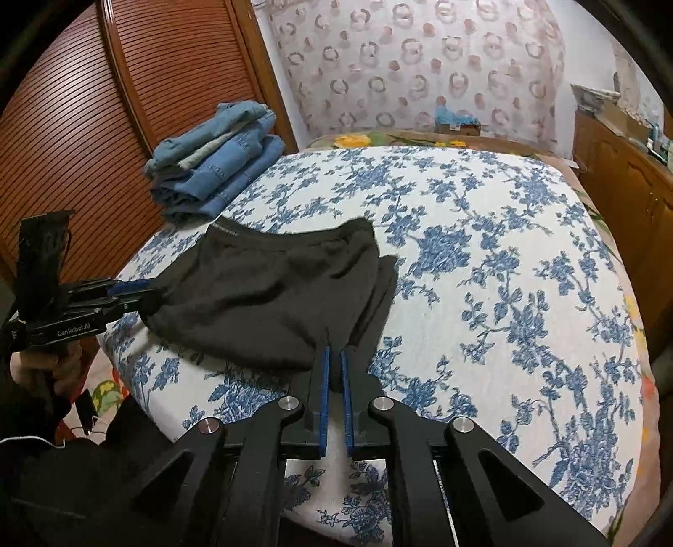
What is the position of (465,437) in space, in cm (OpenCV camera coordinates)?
(3.7, 4.3, 6.2)

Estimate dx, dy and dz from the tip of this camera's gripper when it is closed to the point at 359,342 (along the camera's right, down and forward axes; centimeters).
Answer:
(1.4, -0.2, 4.1)

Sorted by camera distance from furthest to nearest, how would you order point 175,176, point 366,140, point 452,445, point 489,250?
point 366,140, point 175,176, point 489,250, point 452,445

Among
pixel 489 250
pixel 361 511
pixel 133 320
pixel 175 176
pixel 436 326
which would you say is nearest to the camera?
pixel 361 511

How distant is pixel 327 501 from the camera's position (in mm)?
110

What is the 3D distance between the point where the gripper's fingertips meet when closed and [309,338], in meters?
0.045

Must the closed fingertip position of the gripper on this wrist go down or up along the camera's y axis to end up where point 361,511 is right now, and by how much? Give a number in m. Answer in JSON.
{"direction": "down", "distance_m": 0.079}

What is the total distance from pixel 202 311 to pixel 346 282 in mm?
122

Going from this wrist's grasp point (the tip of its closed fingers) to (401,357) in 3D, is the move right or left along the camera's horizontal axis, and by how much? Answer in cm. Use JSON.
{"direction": "right", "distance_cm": 4.1}

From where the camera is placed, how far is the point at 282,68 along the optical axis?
1.741 meters

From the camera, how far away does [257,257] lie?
24.6cm

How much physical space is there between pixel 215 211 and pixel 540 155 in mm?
1465

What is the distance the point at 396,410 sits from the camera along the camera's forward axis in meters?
0.077

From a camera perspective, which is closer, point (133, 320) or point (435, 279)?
point (435, 279)

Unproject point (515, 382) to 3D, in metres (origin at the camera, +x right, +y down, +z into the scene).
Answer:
(0.111, 0.057, 0.131)

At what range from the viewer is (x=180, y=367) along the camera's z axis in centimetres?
20.2

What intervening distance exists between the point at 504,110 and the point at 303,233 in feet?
6.674

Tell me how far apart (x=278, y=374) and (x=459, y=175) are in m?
0.319

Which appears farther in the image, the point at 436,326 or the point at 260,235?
the point at 260,235

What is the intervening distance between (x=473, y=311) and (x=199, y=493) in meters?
0.187

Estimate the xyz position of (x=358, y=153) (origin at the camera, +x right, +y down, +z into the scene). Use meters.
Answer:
(0.040, -0.234, 0.421)

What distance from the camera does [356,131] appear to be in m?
2.003

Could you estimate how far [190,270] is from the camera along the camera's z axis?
0.247 meters

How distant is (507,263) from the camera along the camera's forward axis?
0.631ft

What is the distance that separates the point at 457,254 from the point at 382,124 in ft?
6.951

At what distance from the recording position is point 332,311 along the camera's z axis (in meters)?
0.183

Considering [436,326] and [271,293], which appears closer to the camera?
[436,326]
